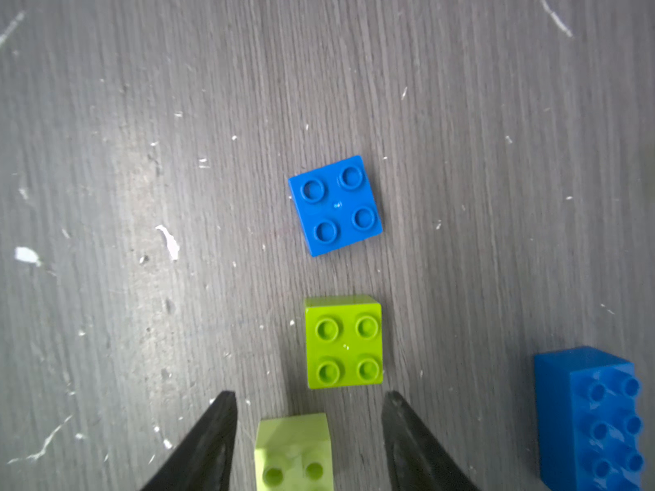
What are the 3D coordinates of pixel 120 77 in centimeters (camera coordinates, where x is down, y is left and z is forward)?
(-7.0, 9.2, 12.0)

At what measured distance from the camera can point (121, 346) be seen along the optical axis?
12.2 cm

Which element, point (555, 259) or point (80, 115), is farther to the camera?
point (555, 259)

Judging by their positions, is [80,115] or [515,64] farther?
[515,64]

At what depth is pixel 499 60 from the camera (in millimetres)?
138

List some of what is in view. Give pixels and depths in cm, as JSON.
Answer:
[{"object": "lime green studded brick", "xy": [343, 341], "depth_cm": 11.2}, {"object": "small square blue plastic brick", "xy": [335, 207], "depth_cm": 11.1}, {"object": "pale yellow studded plastic brick", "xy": [293, 451], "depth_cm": 11.0}]

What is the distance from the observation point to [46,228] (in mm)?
117

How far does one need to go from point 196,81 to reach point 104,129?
0.148 ft

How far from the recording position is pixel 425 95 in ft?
0.440

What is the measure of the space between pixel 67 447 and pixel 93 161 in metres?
0.121

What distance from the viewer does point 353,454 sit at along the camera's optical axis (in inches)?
5.26

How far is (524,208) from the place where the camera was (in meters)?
0.141

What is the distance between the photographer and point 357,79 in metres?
0.130

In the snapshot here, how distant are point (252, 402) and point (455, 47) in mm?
186

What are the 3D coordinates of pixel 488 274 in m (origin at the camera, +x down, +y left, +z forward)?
(0.013, -0.079, 0.139)

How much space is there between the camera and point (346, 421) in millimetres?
133

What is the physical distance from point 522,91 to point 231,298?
17.0cm

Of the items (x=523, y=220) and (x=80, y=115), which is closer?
(x=80, y=115)
